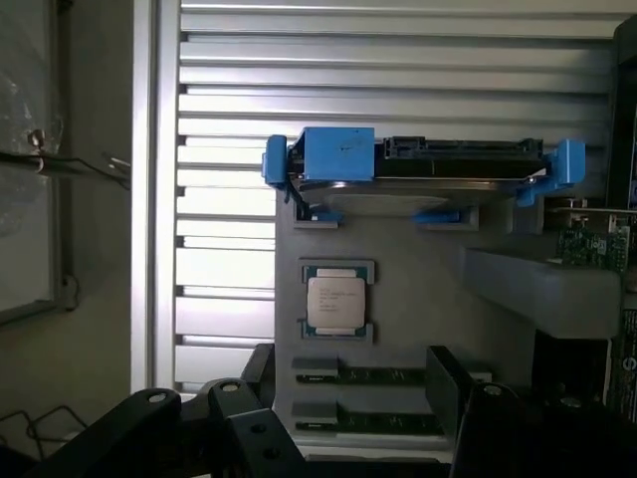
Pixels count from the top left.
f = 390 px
Find the distance between the blue bracket at 333,154 and the camera. [mm] Return JSON. Answer: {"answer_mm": 144}
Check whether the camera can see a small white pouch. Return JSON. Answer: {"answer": false}
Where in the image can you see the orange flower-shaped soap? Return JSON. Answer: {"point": null}
For the log: distance between the cpu at 337,302 and point 438,320 in mm? Return JSON. Answer: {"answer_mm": 79}
